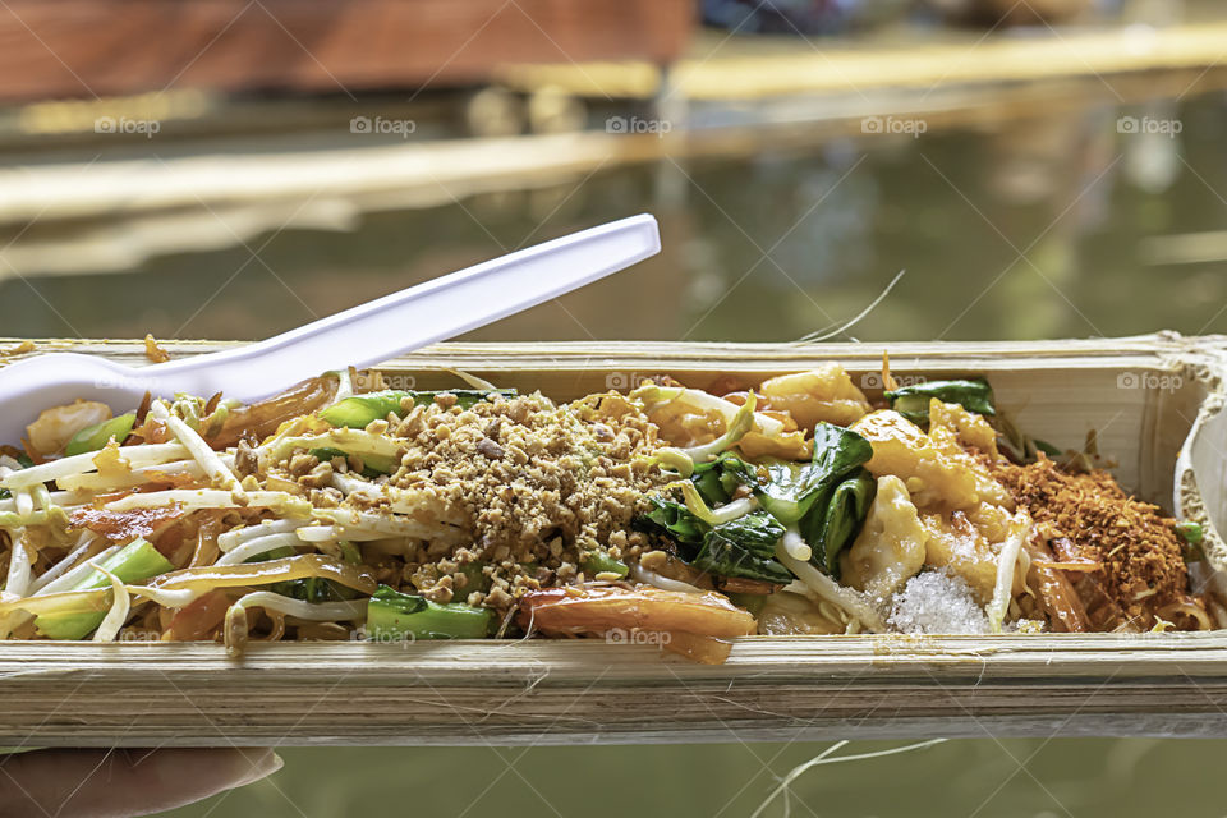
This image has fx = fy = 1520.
Based on this photo, what's the distance between the spoon handle located at (421, 313) and the point at (292, 387)? In centimetres, please. No need to be exact. Answer in a sentence. -> The spoon handle located at (421, 313) and the point at (292, 387) are 3 centimeters apart.
Let me know the depth of the spoon handle located at (421, 313). In centimetres, please. No need to be exact. Answer in a sentence. -> From the viewpoint of this photo, the spoon handle located at (421, 313) is 27 centimeters away.
Under 10 centimeters from the camera, the ground peanut topping located at (515, 491)? Write 1 for yes and 0 for no. -> 0
Estimate how far from the lens the white sugar pile located at (937, 606) is. In centimetres, please. No need to be exact. Answer in a sentence. -> The white sugar pile located at (937, 606) sits 25 centimeters from the camera.
Tell me the distance between the white sugar pile located at (937, 606) and the point at (1090, 586). In centimetres, please. No need to be exact. Answer in a sentence. -> The distance separating the white sugar pile located at (937, 606) and the point at (1090, 586) is roughly 3 centimeters.
distance from camera to the point at (292, 387)? In centimetres, please. No need to be exact. Answer in a sentence. -> From the lens, the point at (292, 387) is about 28 centimeters away.
